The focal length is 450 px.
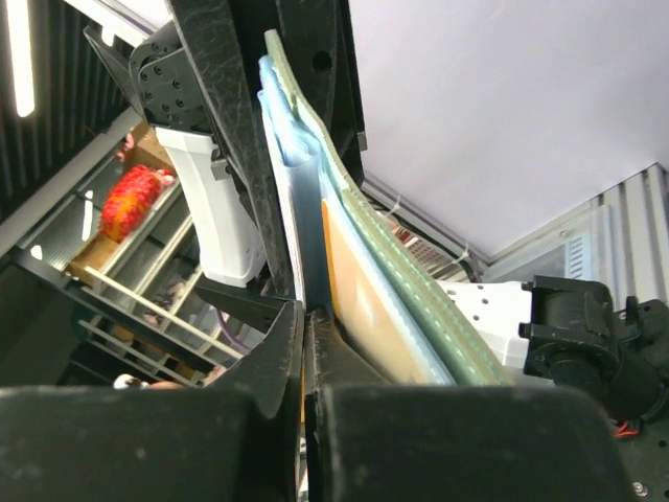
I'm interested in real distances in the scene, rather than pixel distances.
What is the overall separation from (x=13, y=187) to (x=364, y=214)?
4261 mm

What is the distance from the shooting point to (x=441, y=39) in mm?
556

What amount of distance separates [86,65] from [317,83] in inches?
160.96

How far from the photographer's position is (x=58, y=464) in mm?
30

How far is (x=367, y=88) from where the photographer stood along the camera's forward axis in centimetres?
63.3

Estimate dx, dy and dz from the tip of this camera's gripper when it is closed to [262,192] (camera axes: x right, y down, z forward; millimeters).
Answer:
(-16, -41, 17)

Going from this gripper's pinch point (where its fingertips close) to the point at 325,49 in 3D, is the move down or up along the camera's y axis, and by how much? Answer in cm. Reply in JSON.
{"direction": "up", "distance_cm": 9.4}

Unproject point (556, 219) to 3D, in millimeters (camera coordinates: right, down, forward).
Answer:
(333, -48, 695)

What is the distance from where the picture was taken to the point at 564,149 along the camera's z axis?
0.612 meters

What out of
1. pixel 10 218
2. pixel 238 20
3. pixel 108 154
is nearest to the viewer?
pixel 238 20

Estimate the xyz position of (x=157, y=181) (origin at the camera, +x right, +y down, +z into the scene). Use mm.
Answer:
(-1592, -625, 3985)

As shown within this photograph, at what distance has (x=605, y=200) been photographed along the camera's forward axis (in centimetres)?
62.9

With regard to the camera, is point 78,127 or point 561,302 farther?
point 78,127

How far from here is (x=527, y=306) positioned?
1.259 ft

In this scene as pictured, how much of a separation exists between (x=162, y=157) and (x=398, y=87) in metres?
3.867

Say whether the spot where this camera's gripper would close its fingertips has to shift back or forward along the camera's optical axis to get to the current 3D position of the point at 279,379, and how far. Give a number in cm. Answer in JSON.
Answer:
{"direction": "back", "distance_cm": 6.6}

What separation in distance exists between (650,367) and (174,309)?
3.634 metres

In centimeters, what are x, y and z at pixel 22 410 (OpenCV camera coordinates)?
(-2.3, 1.2, 3.2)

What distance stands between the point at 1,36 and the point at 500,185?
3.073m

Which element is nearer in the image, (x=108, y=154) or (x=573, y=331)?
(x=573, y=331)

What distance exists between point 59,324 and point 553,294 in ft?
14.261

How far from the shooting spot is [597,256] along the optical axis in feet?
1.903

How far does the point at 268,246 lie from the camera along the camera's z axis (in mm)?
167

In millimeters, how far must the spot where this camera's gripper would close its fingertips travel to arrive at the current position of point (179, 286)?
3966

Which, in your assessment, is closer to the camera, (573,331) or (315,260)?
(315,260)

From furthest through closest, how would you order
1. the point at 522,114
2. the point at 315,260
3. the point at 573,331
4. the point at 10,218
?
the point at 10,218, the point at 522,114, the point at 573,331, the point at 315,260

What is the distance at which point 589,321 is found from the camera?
1.189 ft
